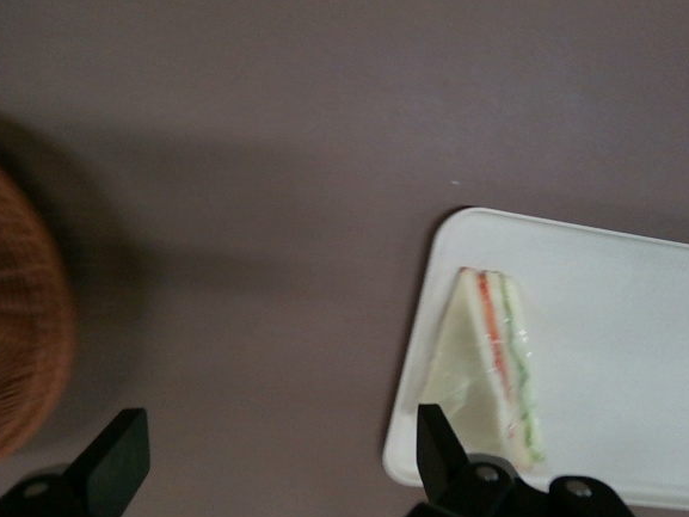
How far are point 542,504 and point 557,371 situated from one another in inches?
13.93

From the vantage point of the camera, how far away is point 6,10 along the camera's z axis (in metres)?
0.32

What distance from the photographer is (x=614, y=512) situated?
9.1 centimetres

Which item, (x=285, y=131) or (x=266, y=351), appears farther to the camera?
(x=266, y=351)

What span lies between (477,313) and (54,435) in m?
0.38

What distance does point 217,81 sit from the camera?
335 mm

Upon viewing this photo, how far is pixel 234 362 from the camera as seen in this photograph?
1.302ft

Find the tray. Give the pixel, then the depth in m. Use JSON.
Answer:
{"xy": [633, 308], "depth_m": 0.406}

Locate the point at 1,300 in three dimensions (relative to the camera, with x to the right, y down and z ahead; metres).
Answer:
(-0.260, 0.032, 0.354)

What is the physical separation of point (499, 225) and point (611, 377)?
18.9 centimetres

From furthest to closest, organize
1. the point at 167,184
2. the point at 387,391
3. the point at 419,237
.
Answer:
the point at 387,391 → the point at 419,237 → the point at 167,184

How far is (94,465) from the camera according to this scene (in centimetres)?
11.2

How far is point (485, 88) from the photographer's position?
0.35 m

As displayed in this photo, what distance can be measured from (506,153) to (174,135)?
255mm

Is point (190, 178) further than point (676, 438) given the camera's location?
No

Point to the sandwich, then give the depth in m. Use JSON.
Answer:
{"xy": [491, 368], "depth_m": 0.409}

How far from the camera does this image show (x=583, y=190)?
37.5 cm

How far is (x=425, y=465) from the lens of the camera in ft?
0.45

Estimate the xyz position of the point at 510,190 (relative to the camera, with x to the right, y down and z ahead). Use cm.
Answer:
(13.4, -5.5, 37.1)

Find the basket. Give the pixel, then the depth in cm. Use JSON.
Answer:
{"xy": [1, 318], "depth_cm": 35.8}
